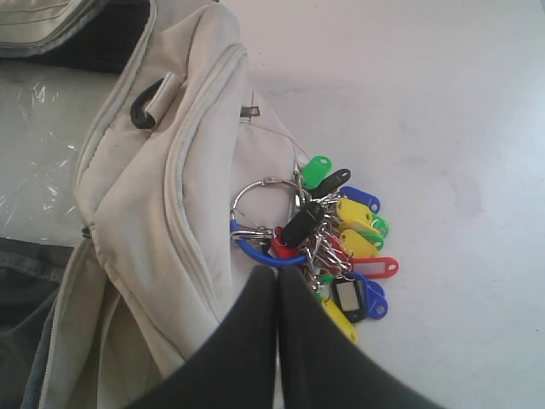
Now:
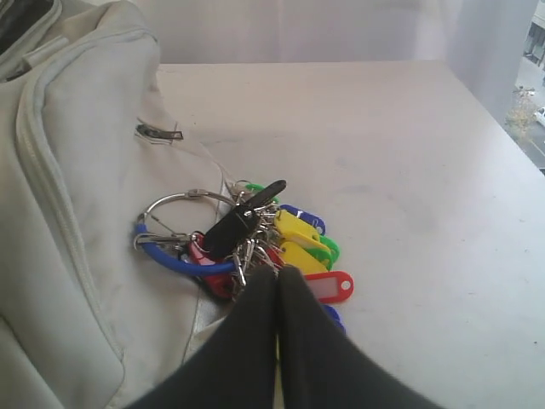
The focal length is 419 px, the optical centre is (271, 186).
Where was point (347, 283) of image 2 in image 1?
[394, 266]
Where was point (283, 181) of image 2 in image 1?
[347, 171]
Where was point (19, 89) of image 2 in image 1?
[161, 172]
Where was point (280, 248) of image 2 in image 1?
[341, 236]
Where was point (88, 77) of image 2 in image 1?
[208, 152]
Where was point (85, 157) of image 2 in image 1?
[211, 226]
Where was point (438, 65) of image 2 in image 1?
out of view
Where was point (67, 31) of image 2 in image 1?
[167, 48]
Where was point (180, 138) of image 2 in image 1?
[257, 114]
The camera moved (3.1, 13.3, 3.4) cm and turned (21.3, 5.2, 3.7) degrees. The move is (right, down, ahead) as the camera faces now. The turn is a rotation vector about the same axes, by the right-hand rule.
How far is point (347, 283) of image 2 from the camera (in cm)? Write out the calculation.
In image 1: (394, 266)
Lens distortion: small
Without the rotation = (394, 266) rotated by (-21.3, -5.2, -3.7) degrees = (380, 436)
Shift in y = 436 - 283 = 153 px
Pixels from centre = 436 - 186 = 250 px
Depth = (focal length * move down - pixels from centre * move ahead) / shift = (419 * 13.3 - 250 * 3.4) / 153 = (5572.7 - 850) / 153 = 4722.7 / 153 = 30.9 cm
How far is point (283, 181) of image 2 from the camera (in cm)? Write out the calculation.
In image 1: (347, 171)
Lens distortion: small
Without the rotation = (347, 171) rotated by (-21.3, -5.2, -3.7) degrees = (315, 327)
Shift in y = 327 - 181 = 146 px
Pixels from centre = 327 - 186 = 141 px
Depth = (focal length * move down - pixels from centre * move ahead) / shift = (419 * 13.3 - 141 * 3.4) / 146 = (5572.7 - 479.4) / 146 = 5093.3 / 146 = 34.9 cm
